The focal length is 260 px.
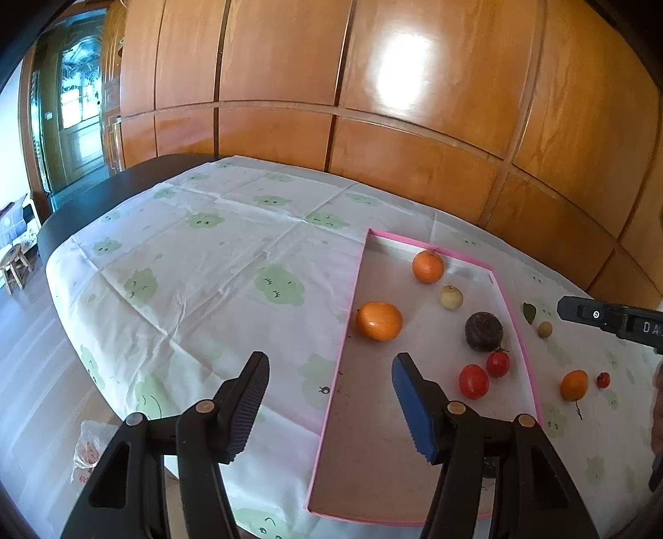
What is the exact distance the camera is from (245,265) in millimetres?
282

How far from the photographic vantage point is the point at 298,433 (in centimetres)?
15.7

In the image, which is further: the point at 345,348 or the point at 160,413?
the point at 345,348

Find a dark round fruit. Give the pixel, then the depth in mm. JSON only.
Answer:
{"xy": [484, 331], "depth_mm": 218}

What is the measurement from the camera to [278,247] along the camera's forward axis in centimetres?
31.3

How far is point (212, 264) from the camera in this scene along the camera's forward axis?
27.6 centimetres

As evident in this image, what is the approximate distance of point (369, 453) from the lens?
14.9 centimetres

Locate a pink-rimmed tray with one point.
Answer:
(352, 324)

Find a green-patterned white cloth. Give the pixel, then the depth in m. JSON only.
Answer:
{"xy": [207, 257], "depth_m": 0.284}

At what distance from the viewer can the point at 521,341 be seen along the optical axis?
210mm

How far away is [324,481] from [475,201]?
1.854 ft

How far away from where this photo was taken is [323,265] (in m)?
0.300

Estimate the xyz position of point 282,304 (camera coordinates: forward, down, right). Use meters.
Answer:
(0.246, 0.015, -0.045)

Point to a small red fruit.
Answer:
[603,379]

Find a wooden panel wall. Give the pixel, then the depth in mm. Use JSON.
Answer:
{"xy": [373, 104], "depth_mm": 432}

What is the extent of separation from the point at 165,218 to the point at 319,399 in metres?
0.368

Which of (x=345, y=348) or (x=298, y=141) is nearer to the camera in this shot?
(x=345, y=348)

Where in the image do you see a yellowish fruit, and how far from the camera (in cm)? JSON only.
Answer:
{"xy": [545, 330], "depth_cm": 25.9}

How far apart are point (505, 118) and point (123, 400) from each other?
2.317ft

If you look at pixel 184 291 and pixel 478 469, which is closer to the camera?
pixel 478 469

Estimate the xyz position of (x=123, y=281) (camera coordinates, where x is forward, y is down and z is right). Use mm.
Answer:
(233, -9, -247)

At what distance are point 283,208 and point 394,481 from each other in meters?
0.384

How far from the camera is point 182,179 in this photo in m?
0.474
